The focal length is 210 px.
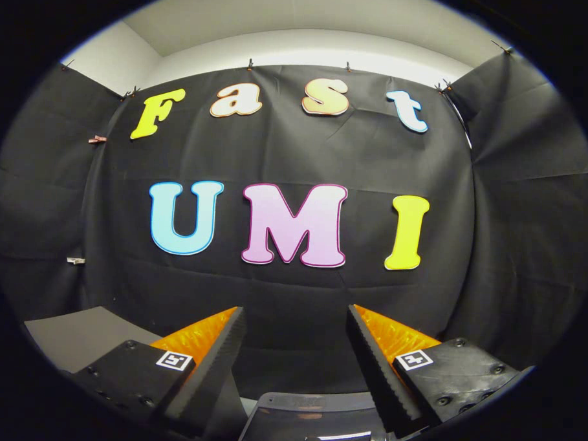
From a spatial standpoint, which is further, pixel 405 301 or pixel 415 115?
pixel 415 115

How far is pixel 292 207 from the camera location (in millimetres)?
748

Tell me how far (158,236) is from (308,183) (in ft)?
2.134

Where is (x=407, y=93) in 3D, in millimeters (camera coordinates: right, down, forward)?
(589, -772, 795)

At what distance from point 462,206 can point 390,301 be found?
57.4cm

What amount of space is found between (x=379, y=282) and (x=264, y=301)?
43.0 centimetres

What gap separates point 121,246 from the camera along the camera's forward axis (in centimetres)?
74.4

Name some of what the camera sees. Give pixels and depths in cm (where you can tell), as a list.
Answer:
- grey bench (74,339)
- black cloth wall (294,151): 77.1 cm

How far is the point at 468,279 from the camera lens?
2.228 ft

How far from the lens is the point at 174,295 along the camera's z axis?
0.721 meters

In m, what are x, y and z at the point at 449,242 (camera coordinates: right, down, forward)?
(0.652, 0.104, 0.715)

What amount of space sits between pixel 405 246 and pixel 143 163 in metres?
1.211

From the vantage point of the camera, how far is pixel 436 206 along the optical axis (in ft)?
2.403

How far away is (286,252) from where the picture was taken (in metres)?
0.733

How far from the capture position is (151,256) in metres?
0.739

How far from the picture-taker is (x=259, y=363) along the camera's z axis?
680 mm
